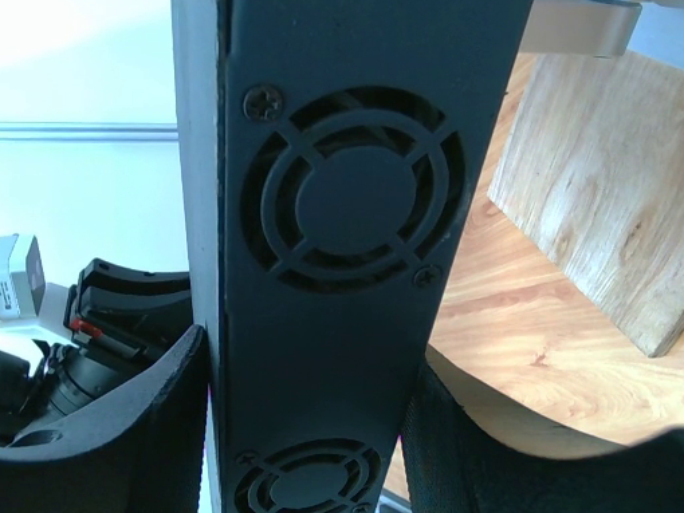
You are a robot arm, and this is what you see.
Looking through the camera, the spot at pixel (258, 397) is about 10.0 centimetres away.
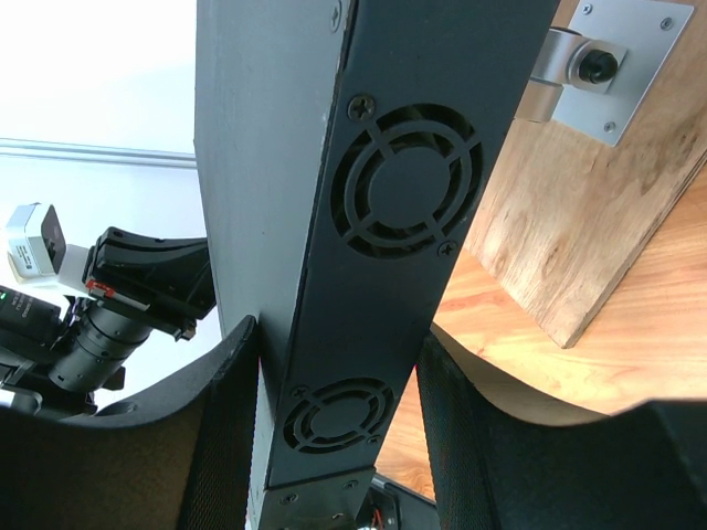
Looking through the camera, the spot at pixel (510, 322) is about 46.2 centimetres away.
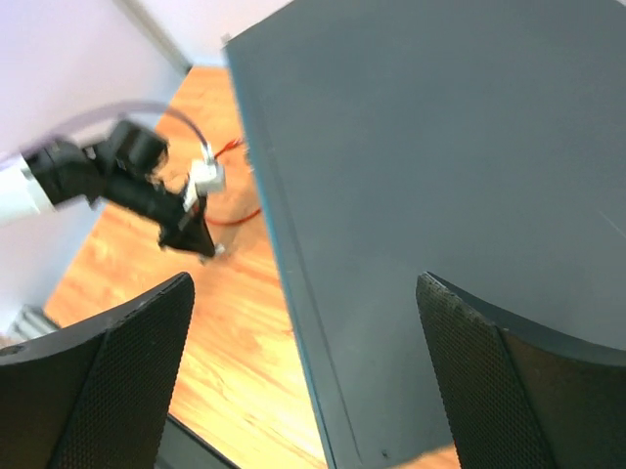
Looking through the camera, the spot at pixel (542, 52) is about 26.3 centimetres away.
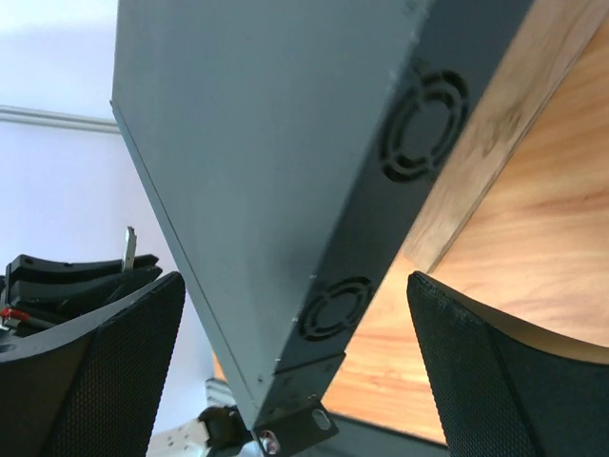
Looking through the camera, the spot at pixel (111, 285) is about 35.2 centimetres away.
